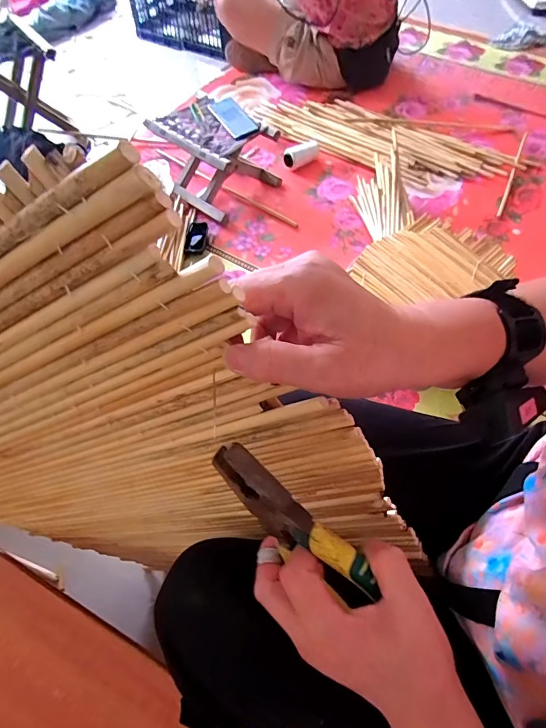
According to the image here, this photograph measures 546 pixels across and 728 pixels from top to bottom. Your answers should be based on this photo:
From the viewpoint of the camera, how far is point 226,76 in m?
1.65

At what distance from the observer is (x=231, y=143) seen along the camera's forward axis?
3.599 feet

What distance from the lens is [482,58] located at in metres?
1.62

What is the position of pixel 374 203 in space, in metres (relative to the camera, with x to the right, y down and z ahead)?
(0.265, -0.405, 1.104)

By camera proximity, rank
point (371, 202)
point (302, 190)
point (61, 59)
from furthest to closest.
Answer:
point (61, 59)
point (302, 190)
point (371, 202)

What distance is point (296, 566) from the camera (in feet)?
0.75

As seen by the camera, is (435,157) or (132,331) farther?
(435,157)

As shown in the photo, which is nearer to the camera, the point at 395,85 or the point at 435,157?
the point at 435,157

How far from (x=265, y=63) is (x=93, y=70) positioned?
694mm

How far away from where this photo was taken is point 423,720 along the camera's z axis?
194 mm

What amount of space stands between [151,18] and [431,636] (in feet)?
7.19

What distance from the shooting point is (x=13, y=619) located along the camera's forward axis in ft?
1.46

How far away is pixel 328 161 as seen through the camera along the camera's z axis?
1314 millimetres

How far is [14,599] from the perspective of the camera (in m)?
0.46

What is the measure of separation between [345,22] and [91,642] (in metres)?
1.68

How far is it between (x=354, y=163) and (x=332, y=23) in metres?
0.43

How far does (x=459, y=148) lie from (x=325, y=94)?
495 millimetres

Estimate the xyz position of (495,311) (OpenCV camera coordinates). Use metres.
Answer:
(0.143, -0.032, 0.260)

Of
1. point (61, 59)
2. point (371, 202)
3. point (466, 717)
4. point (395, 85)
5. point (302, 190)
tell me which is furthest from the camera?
point (61, 59)

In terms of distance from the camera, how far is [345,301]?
0.694ft

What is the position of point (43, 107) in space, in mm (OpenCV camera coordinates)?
(-680, -745, 1341)

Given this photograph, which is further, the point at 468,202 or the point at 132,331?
the point at 468,202

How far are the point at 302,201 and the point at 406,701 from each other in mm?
1200
